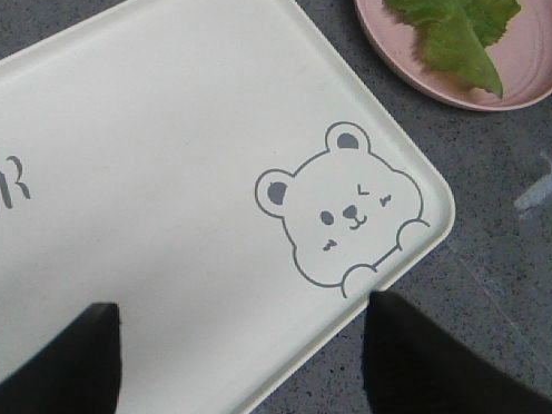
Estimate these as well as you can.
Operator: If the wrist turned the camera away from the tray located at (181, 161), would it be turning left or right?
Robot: Right
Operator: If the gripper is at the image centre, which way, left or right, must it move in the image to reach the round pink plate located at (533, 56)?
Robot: Right
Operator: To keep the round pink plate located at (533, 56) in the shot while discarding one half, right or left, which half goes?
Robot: Left
